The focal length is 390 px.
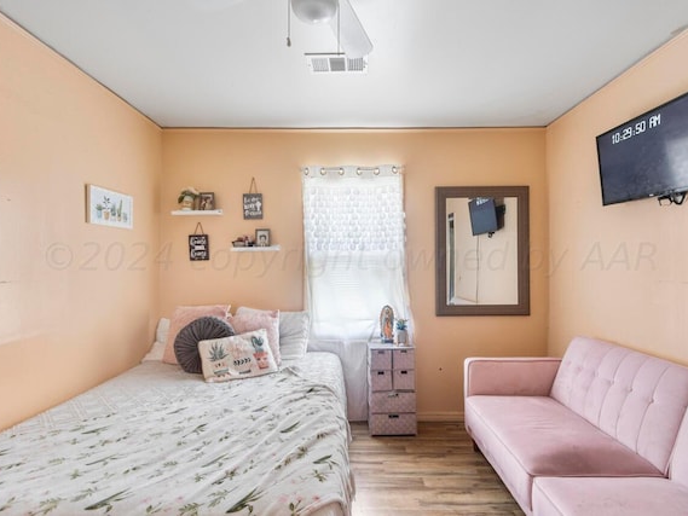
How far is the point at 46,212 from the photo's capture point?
7.14 ft

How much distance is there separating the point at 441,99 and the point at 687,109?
1.47m

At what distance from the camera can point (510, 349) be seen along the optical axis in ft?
11.2

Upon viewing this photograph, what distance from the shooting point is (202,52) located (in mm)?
2203

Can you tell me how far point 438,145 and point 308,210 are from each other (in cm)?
129

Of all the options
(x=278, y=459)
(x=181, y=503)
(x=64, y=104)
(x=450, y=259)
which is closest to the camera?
(x=181, y=503)

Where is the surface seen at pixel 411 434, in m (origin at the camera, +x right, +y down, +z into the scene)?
(0.55, 1.42, 3.10)

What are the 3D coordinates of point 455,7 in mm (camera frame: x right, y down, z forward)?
(523, -1173, 1811)

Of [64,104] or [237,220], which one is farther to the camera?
[237,220]

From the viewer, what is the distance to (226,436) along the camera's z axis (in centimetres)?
173

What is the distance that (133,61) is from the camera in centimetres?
232

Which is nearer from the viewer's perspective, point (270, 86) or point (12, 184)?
point (12, 184)

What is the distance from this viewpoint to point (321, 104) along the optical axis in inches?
115

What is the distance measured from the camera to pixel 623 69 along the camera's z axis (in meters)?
2.39

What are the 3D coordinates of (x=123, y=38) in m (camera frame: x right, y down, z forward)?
(-1.16, -1.17, 2.07)

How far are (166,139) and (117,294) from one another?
1452mm

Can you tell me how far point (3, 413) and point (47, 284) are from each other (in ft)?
2.19

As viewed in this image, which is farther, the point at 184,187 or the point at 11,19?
the point at 184,187

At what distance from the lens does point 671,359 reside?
208cm

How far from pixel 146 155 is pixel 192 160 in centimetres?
37

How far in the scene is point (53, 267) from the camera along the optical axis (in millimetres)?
2236

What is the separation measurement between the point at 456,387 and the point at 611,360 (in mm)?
1406

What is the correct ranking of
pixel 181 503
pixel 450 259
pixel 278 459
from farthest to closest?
pixel 450 259
pixel 278 459
pixel 181 503
